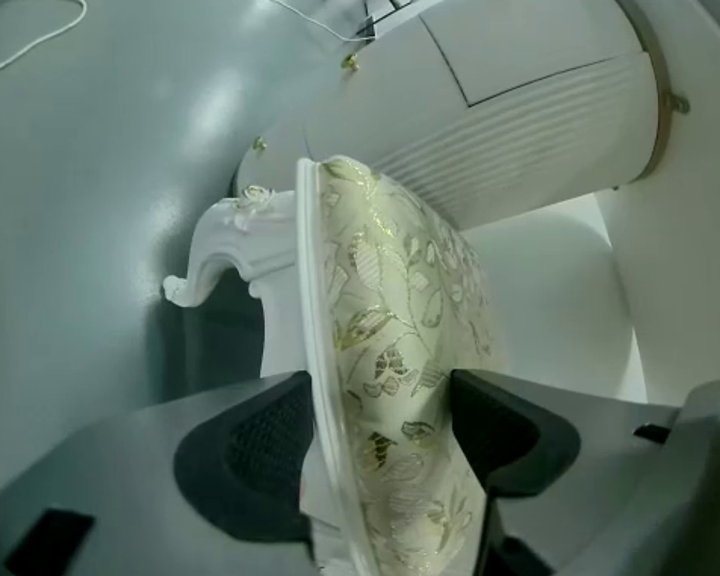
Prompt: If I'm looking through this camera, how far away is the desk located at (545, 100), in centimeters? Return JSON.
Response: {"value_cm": 13.3}

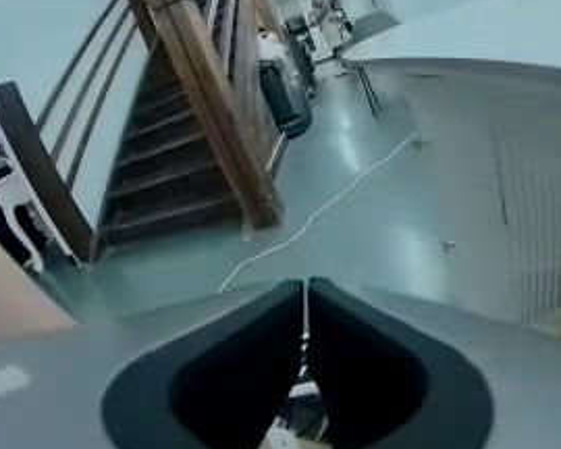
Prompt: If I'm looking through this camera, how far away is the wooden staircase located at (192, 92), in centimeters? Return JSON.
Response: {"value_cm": 127.1}

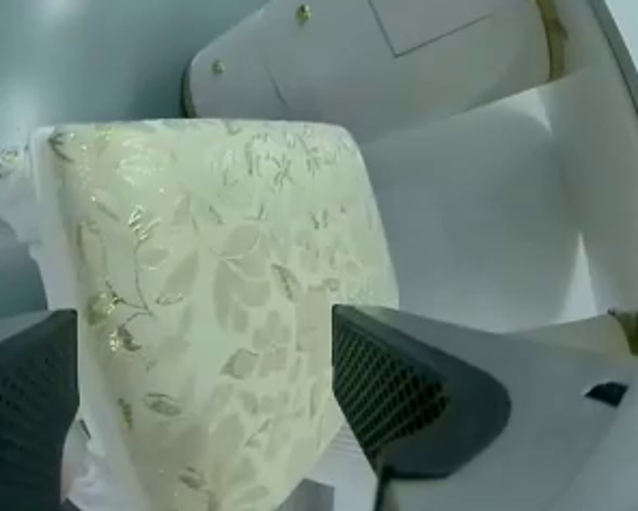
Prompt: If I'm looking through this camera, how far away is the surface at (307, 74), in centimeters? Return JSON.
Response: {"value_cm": 51.5}

